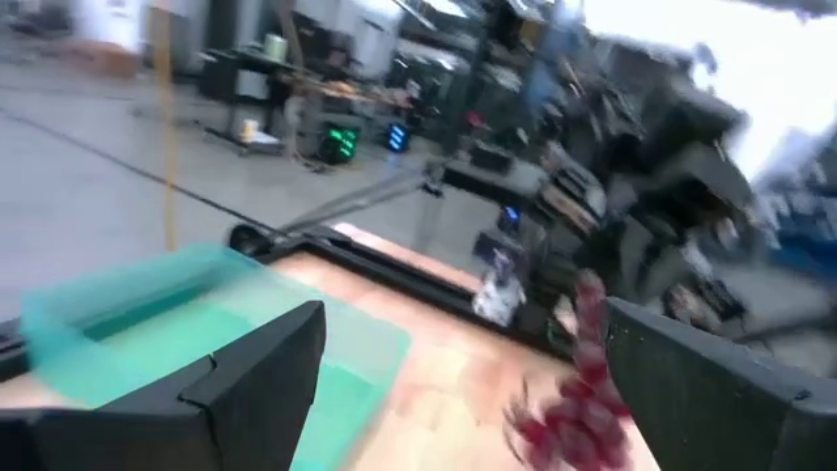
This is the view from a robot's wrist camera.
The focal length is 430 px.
As seen from the camera, a string stretched from the blurred grapes at (576,393) to the gripper would run in which direction, right or left?
1: right 2: left
2
Which vertical edge of the picture, right or left, is nearest to the teal tray at (195,326)?
1: right 2: left
2
Which image direction, left or right, takes a centred tool toward the teal tray at (195,326)?
1: right 2: left
2
